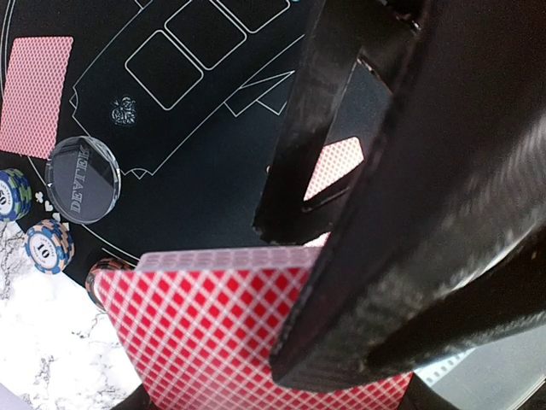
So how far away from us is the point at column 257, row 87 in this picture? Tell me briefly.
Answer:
Estimated at 16.4 centimetres.
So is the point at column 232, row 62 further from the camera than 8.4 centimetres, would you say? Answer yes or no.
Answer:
yes
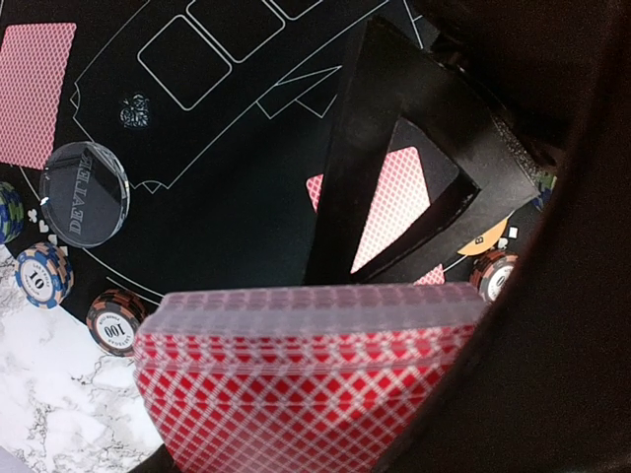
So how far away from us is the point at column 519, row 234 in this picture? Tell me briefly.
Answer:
Estimated at 19.6 centimetres.
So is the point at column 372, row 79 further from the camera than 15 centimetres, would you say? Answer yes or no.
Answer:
no
